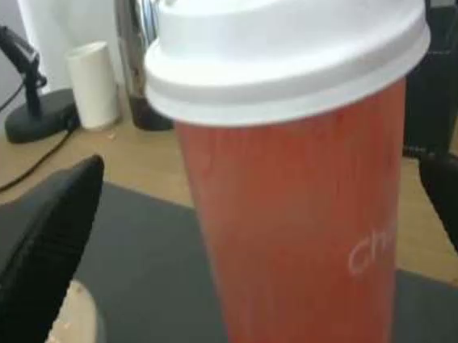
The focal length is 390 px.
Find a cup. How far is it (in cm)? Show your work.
Location: (89, 63)
Edges: (72, 90), (115, 81)
Size in the image = √((115 - 72)² + (90 - 81)²) = 44 px
Actual size ≈ 6.8 cm
Distance = focal length × actual size / size in the image = 390 × 6.8 / 44 = 60.3 cm
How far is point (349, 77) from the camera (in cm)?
9.1
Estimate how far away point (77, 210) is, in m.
0.104
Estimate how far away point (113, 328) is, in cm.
30.7
